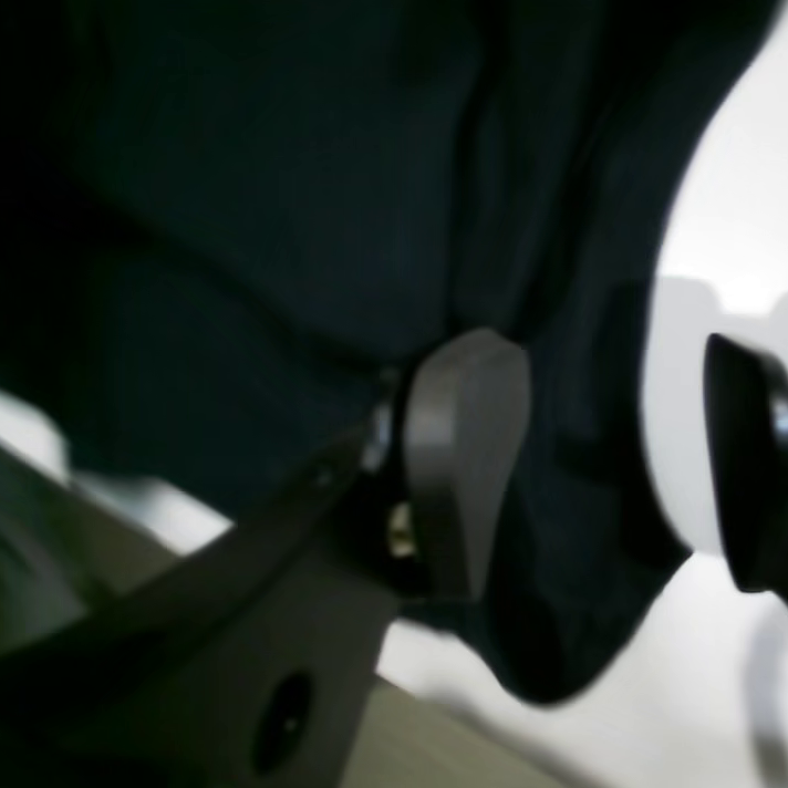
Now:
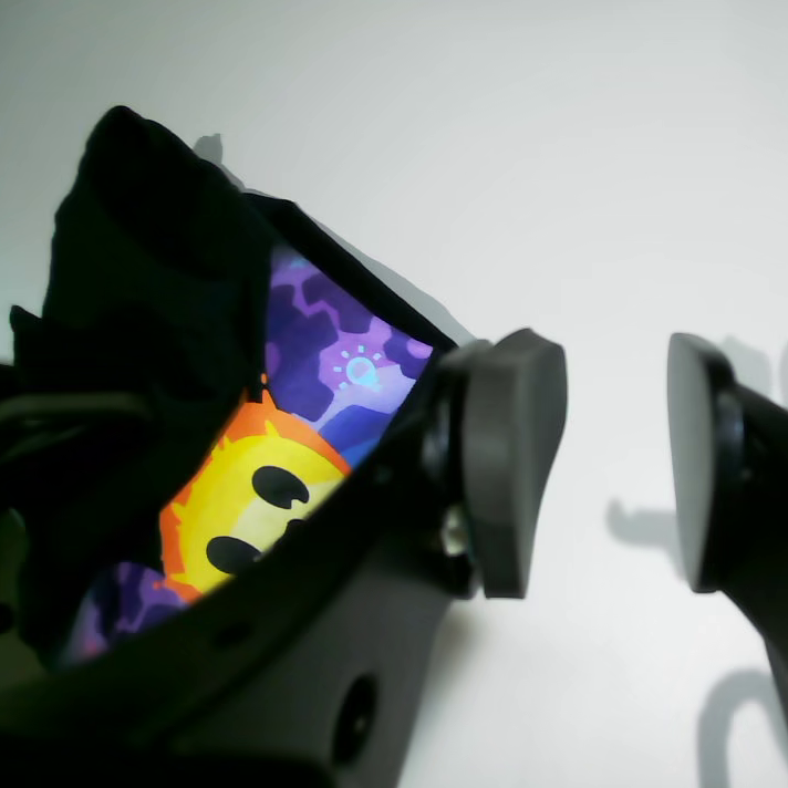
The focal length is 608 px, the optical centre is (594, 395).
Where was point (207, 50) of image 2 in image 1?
out of view
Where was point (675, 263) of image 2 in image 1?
out of view
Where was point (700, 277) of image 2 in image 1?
out of view
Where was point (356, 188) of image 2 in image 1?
out of view
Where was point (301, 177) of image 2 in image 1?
out of view
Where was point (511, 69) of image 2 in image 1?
out of view
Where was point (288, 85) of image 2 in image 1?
out of view
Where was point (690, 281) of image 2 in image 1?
out of view
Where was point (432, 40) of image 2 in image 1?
out of view
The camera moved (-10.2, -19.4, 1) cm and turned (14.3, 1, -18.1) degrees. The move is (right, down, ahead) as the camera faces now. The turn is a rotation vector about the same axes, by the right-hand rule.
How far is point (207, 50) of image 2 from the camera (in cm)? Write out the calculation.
In image 1: out of view, so can't triangulate
Depth by eye ≈ 34.1 cm
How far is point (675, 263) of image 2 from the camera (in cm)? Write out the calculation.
In image 1: out of view, so can't triangulate
Depth by eye ≈ 24.3 cm
